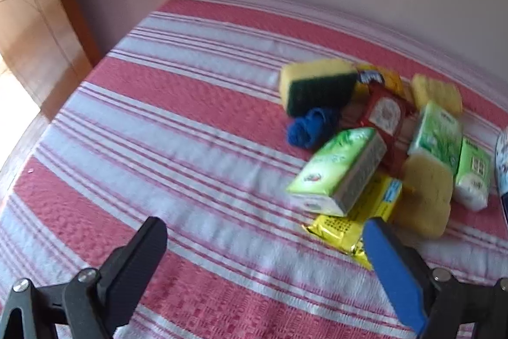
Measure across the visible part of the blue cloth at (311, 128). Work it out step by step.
Actual size ~ 4.9 cm
Endpoints: (292, 145), (335, 109)
Size in pixels = sqrt((335 - 292)**2 + (145 - 109)**2) = 56 px
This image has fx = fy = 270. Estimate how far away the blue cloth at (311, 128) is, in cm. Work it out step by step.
Distance from the camera = focal length * actual size / size in pixels = 270 * 4.9 / 56 = 23.6 cm
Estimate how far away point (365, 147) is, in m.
0.19
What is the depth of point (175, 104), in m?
0.27
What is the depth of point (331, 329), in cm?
16.1
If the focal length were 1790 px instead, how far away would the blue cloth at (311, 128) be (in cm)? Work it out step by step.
Distance from the camera = focal length * actual size / size in pixels = 1790 * 4.9 / 56 = 156.6 cm
